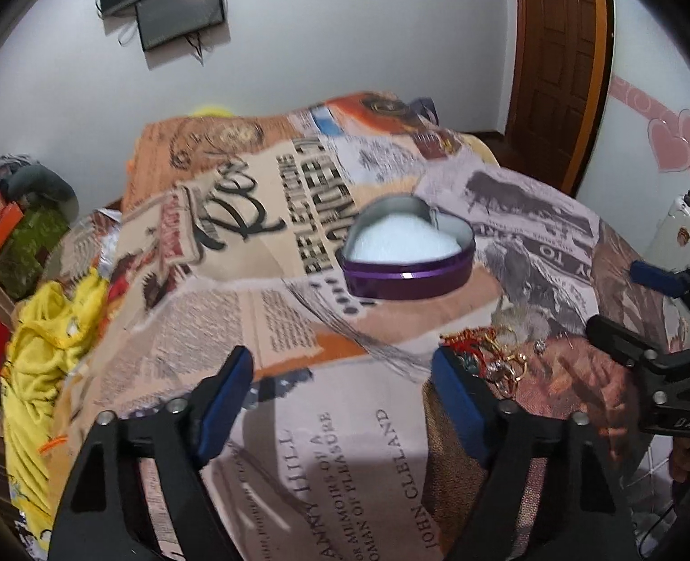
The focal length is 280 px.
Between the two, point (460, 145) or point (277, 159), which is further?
point (460, 145)

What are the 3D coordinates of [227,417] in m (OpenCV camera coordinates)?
(-0.039, 0.046, 0.078)

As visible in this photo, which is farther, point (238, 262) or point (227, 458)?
point (238, 262)

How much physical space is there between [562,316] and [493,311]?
0.203 feet

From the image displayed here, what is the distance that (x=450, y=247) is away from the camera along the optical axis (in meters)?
0.199

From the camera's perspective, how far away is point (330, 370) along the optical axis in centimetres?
14.1

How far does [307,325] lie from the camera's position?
0.173 metres

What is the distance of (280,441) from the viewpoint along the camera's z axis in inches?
4.44

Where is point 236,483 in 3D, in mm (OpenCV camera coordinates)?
(-54, 101, 102)

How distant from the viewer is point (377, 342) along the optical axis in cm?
17.5

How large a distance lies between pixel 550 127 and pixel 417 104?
39.71 inches

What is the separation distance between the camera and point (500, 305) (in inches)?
7.14

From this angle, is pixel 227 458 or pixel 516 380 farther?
pixel 516 380

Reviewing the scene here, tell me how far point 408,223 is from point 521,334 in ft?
0.420

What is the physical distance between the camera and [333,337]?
0.548 feet

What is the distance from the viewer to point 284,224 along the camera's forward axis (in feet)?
0.895

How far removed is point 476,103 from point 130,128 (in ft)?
7.235

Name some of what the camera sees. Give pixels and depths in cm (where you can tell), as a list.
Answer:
- printed bedspread (296, 312): 18.3 cm
- bed (296, 437): 11.4 cm
- open purple heart-shaped tin (407, 257)
